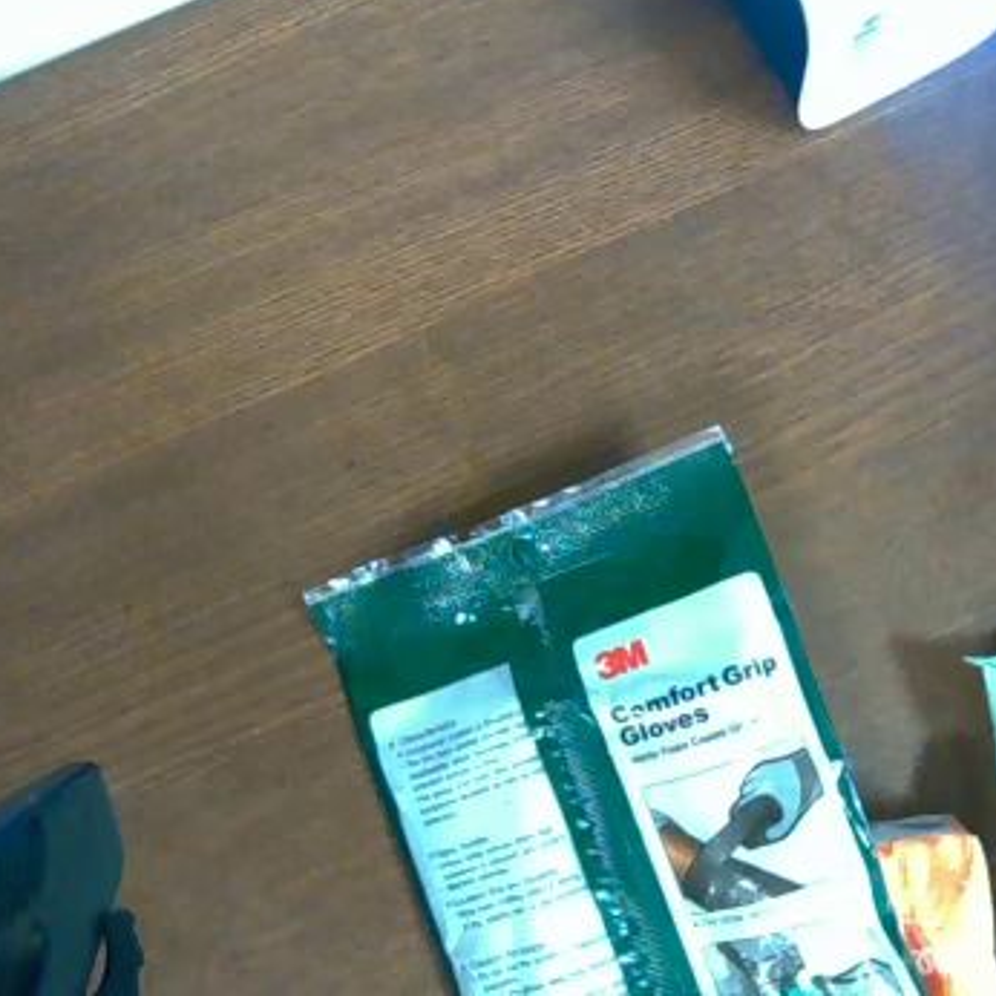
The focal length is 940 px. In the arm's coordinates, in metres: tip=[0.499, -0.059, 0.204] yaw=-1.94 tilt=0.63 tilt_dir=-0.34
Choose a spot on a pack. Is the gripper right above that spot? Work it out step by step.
Pack: pixel (603, 749)
Spot straight below the gripper: (591, 701)
Gap right in the picture ≈ 0.004 m
Gap up in the picture ≈ -0.015 m
Picture right, in the arm's axes = (cos(yaw), sin(yaw)) = (cos(-1.94), sin(-1.94)) = (-0.361, -0.933)
Picture up, in the arm's axes = (-sin(yaw), cos(yaw)) = (0.933, -0.361)
Move = gap right × picture right + gap up × picture up = 0.004 × (-0.361, -0.933) + (-0.015) × (0.933, -0.361) = (-0.015, 0.002) m
New position = tip + move = (0.499, -0.059) + (-0.015, 0.002) = (0.484, -0.057) m
Distance to move = √((-0.015)² + 0.002²) = 0.015 m
Lined up (within 0.02 m)? 0.015 < 0.02, so yes
